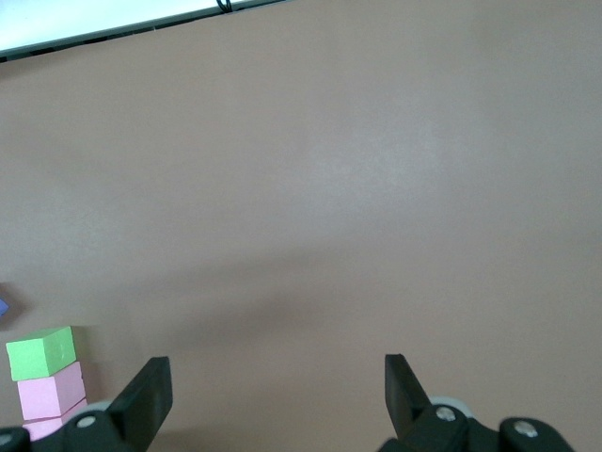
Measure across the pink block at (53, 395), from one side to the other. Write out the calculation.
True size ≈ 6.2 cm
Opposite edges: (47, 377), (60, 416)
Apparent size = √((60 − 47)² + (416 − 377)²) = 41 px
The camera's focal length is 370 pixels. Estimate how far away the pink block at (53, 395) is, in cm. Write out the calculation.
Distance from the camera = focal length × true size ÷ apparent size = 370 × 6.2 ÷ 41 = 56.0 cm
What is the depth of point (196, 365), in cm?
60.2
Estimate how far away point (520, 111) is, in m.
0.55
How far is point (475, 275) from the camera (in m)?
0.57
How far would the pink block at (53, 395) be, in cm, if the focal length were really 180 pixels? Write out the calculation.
Distance from the camera = focal length × true size ÷ apparent size = 180 × 6.2 ÷ 41 = 27.2 cm
